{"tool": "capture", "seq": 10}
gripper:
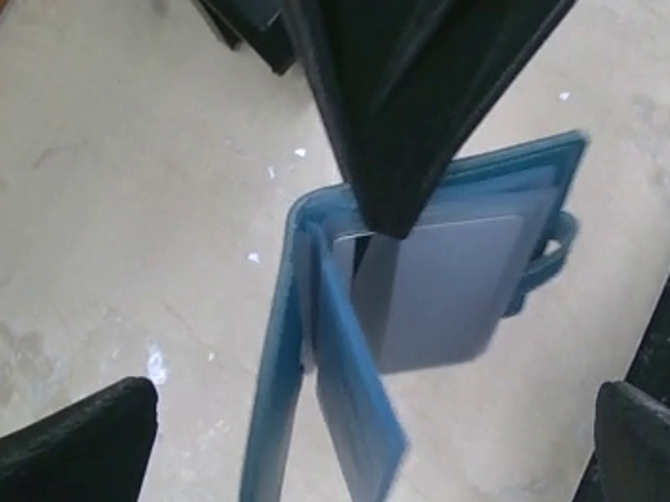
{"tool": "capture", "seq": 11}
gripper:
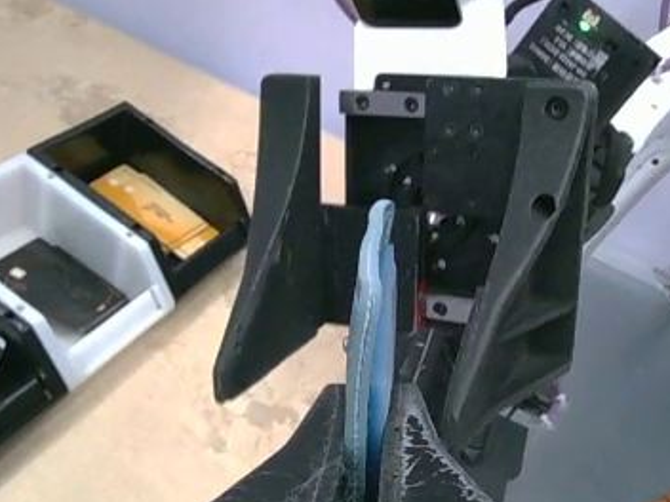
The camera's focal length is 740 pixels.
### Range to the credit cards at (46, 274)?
686 millimeters

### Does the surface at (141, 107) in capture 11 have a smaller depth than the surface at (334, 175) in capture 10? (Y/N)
N

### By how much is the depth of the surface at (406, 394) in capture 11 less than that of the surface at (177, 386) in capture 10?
311 millimeters

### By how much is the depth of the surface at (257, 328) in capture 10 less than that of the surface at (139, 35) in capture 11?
564 millimeters

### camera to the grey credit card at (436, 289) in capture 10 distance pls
225 millimeters

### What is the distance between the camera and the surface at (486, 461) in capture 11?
690 millimeters

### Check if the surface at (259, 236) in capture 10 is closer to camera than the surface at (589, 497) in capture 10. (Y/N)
N

